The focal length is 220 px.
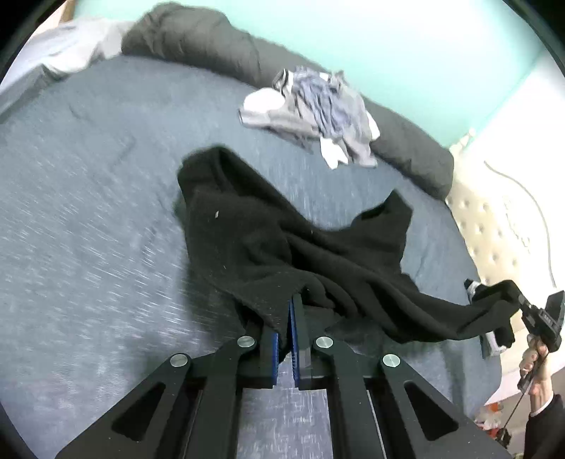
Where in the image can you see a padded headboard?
[494, 226]

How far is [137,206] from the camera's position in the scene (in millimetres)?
240

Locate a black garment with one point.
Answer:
(282, 247)

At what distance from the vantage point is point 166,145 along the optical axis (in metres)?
0.33

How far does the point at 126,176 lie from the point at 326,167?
48.4cm

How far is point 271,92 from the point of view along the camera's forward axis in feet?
2.00

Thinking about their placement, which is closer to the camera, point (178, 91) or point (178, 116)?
point (178, 116)

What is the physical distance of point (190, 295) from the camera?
223 millimetres

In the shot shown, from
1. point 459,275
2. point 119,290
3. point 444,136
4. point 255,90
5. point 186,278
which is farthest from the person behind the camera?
point 444,136

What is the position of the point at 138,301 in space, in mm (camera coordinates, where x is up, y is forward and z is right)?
(-64, 186, -153)

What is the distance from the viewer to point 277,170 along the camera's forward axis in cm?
44.1

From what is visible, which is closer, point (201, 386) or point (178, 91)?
point (201, 386)

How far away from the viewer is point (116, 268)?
188 millimetres

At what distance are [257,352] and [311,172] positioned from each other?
0.48 metres

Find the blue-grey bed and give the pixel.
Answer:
(88,230)

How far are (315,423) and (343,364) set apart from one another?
0.24 m

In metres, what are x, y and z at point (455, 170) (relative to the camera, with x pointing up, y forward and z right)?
(0.477, 1.085, 1.175)

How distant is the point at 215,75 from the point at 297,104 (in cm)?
32.6

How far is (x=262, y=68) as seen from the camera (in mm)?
592

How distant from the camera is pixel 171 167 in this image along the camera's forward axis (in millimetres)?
304
